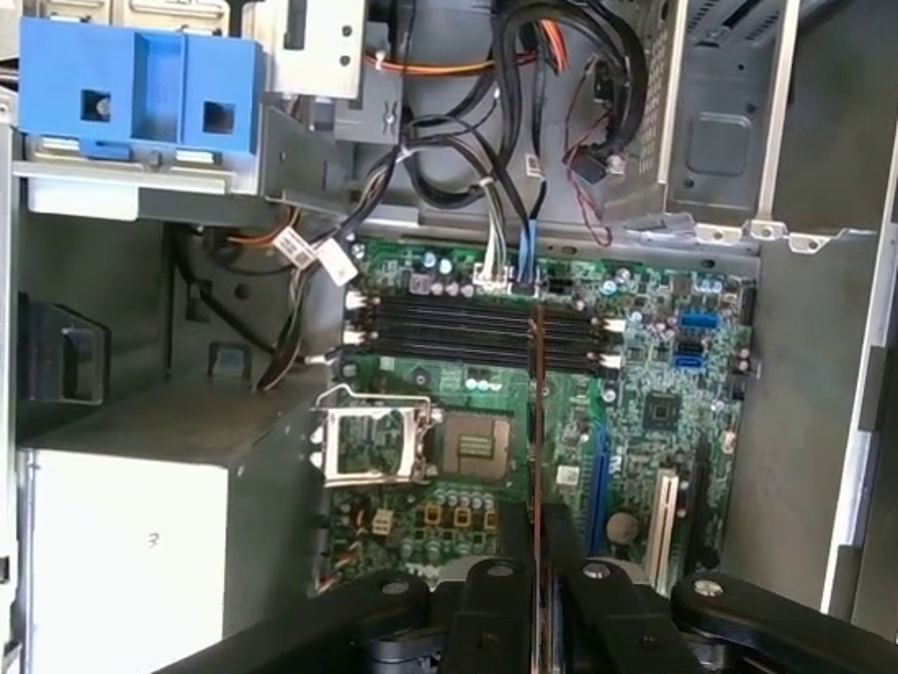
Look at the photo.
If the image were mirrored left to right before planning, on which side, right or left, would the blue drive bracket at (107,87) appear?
right
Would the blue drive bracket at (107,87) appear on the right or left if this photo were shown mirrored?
right
